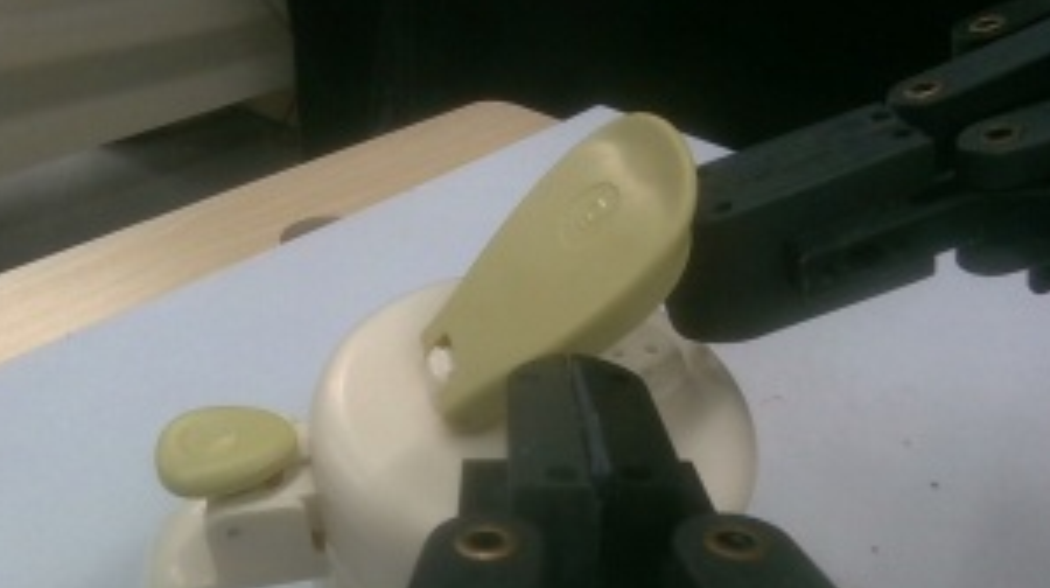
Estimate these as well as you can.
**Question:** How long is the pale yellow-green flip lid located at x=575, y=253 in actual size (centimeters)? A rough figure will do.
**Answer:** About 5cm.

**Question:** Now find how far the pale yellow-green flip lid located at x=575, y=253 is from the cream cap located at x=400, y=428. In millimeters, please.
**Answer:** About 35mm.

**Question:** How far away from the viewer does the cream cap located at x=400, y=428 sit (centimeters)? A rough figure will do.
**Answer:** About 11cm.

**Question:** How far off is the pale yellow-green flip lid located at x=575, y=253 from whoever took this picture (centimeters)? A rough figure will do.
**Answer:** About 10cm.

